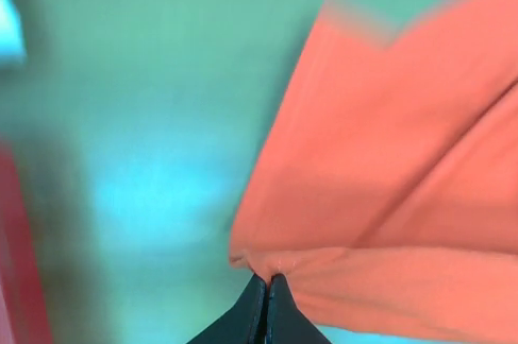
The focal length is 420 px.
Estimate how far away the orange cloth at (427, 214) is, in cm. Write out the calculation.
Actual span ≈ 22.0 cm
Opposite edges: (427, 17), (427, 338)
Span in the image = 338 − 17 = 321 px
Distance from the camera = focal length × actual span ÷ span in the image = 420 × 22.0 ÷ 321 = 28.8 cm
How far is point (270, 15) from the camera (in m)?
0.272
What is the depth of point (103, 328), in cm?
27.9
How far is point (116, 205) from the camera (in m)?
0.273
